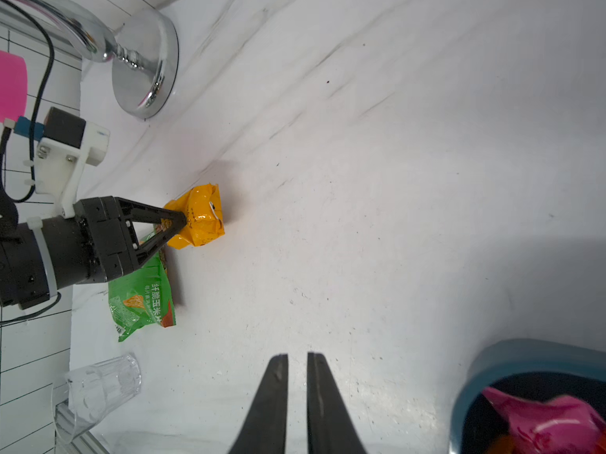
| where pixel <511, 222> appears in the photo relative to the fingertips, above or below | above |
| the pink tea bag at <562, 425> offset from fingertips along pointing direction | 1.8 cm |
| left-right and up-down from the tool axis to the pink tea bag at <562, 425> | 13.9 cm to the right; 6.7 cm down |
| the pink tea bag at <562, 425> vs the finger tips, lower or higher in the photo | lower |
